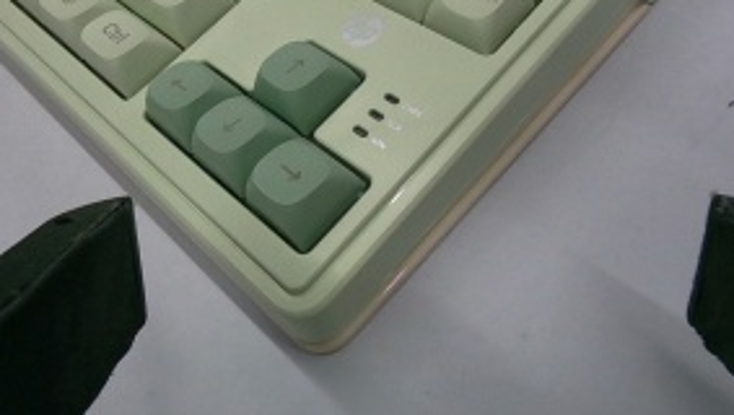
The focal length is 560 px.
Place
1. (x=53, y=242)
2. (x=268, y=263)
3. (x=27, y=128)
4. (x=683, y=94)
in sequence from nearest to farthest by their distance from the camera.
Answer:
(x=53, y=242) < (x=268, y=263) < (x=683, y=94) < (x=27, y=128)

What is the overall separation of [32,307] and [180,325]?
0.063m

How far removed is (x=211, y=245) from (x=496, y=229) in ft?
0.201

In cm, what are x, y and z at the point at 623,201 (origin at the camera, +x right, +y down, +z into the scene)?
(5.6, -0.2, 12.4)

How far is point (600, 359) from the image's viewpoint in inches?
4.31

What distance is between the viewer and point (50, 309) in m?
0.068

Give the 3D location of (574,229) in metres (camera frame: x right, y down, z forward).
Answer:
(0.045, 0.005, 0.123)

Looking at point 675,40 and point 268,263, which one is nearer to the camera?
point 268,263

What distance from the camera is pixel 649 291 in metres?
0.114

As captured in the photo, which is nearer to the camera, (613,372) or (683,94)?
(613,372)

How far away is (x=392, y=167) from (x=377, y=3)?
0.147 feet

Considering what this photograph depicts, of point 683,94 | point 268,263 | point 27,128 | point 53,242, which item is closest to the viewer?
point 53,242

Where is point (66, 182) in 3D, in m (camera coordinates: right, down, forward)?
(-0.082, -0.007, 0.152)

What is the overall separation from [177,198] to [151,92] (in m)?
0.026

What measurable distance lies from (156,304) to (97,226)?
0.056 metres

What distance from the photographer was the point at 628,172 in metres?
0.127

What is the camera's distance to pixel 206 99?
120mm

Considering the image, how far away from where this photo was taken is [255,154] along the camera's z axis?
111 millimetres

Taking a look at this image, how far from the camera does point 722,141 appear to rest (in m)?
0.127

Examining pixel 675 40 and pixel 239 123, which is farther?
pixel 675 40

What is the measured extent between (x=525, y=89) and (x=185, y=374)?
0.308ft

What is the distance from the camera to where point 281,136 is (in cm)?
11.3

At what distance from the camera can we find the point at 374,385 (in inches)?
4.48
